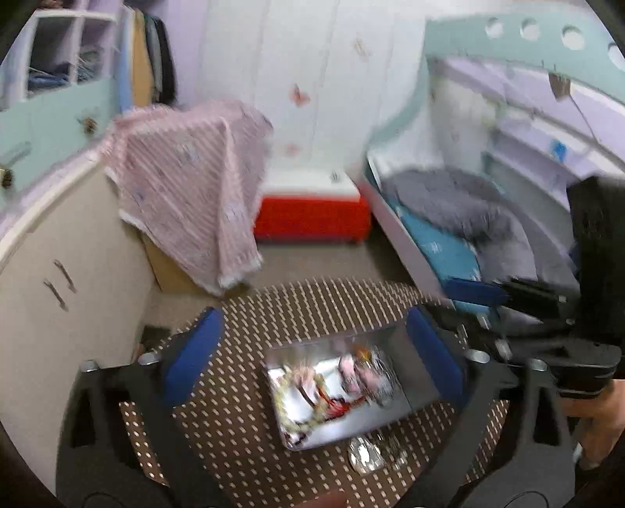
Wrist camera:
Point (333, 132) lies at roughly one hundred forty-three centimetres from the camera.
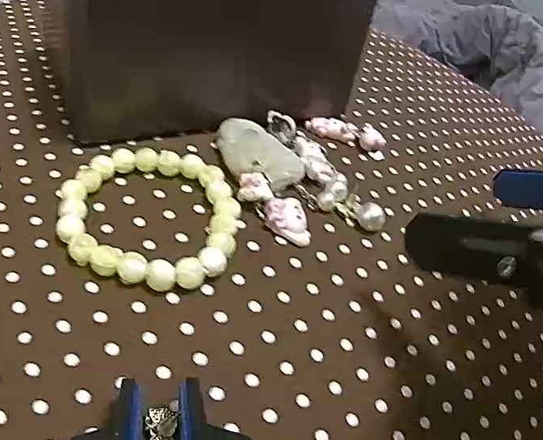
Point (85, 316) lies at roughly fourteen centimetres from the camera.
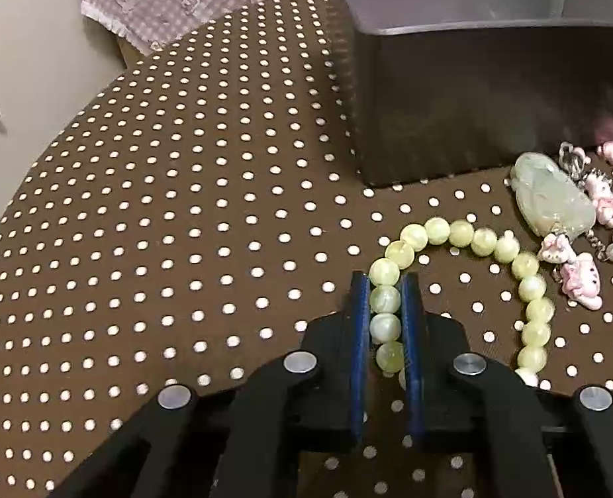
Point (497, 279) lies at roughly fourteen centimetres from the camera.
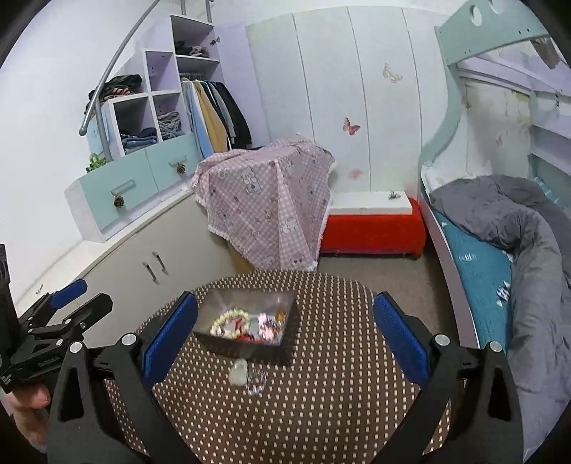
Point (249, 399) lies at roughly twenty-three centimetres from the camera.
